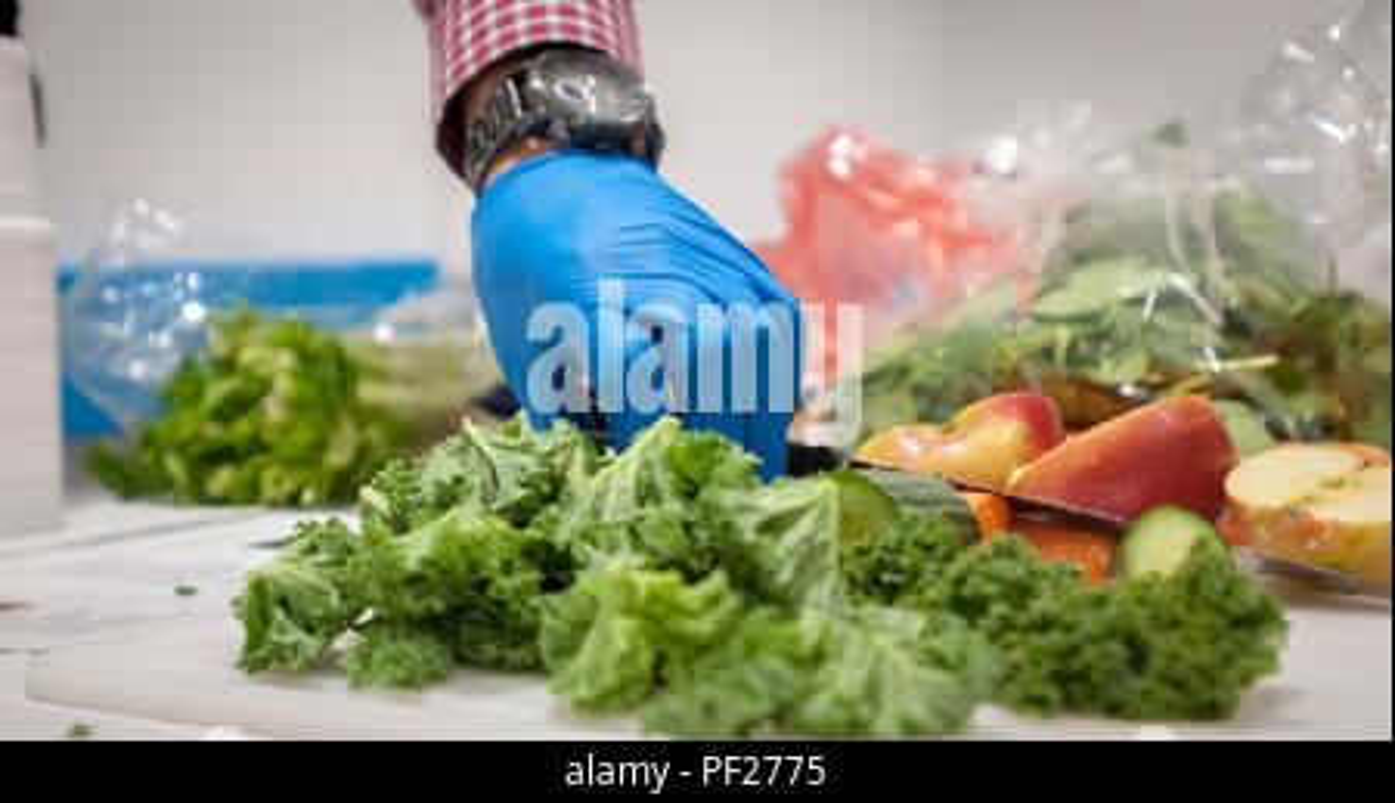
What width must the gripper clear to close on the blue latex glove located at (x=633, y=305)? ~10 centimetres
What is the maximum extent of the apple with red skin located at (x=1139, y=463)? ~8 centimetres
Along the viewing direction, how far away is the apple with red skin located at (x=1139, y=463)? ~72 centimetres
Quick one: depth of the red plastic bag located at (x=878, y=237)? ~118 centimetres
